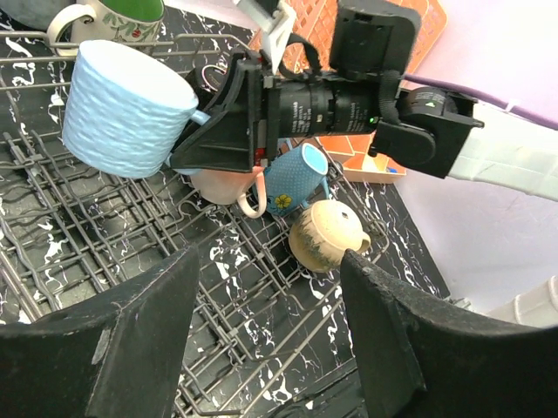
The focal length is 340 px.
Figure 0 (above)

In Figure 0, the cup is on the left.
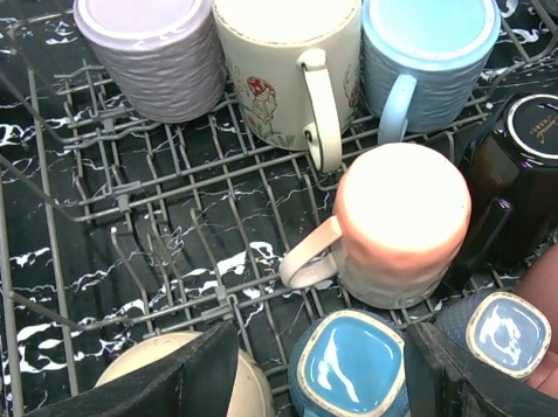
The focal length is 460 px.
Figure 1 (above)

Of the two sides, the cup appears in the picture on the right.
